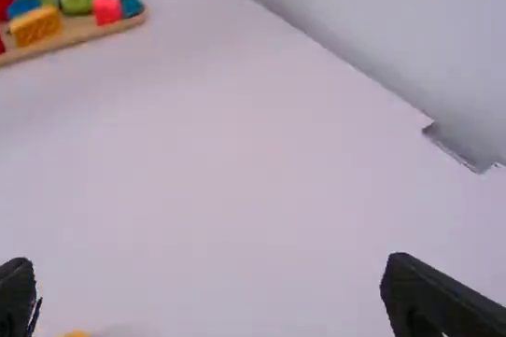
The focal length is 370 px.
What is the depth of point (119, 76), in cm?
42.1
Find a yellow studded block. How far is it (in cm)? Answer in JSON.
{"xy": [40, 23], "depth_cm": 44.6}
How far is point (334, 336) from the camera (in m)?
0.242
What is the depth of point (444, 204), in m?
0.315
